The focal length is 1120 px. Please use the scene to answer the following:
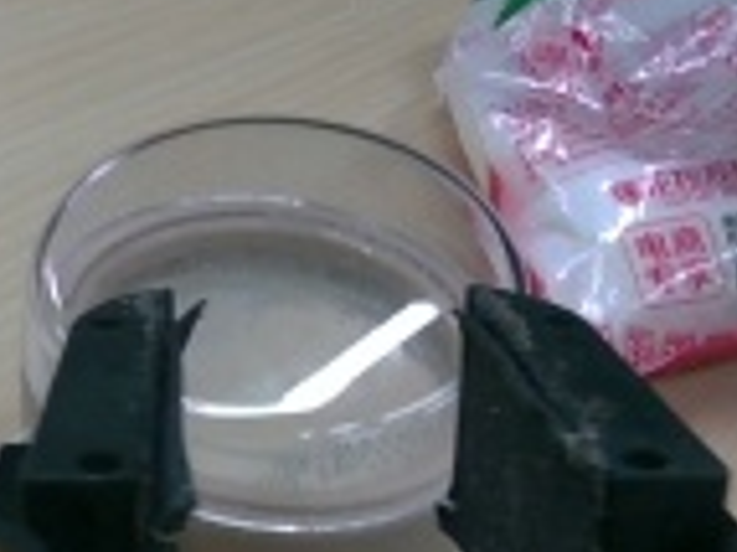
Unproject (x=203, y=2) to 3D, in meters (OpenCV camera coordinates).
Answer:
(-0.074, -0.122, 0.496)

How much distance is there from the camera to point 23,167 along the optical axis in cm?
36.9

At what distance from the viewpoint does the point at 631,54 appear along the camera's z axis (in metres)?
0.38

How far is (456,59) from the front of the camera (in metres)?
0.41

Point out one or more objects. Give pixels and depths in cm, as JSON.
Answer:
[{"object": "jar", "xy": [275, 456], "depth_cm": 15.5}]

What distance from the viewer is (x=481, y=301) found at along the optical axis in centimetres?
12.0

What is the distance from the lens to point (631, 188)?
326mm

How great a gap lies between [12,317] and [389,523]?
0.615 feet

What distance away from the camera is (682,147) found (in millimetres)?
338

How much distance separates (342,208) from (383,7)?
0.34 metres

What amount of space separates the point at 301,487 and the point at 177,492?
0.224 ft

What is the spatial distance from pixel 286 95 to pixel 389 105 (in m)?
0.04

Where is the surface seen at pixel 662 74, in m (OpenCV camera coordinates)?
(0.091, -0.063, 0.369)

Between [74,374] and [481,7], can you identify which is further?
[481,7]

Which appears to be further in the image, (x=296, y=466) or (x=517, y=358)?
(x=296, y=466)

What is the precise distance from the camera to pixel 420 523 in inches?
6.18

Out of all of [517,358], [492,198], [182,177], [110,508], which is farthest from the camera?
[492,198]

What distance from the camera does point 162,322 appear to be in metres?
0.11
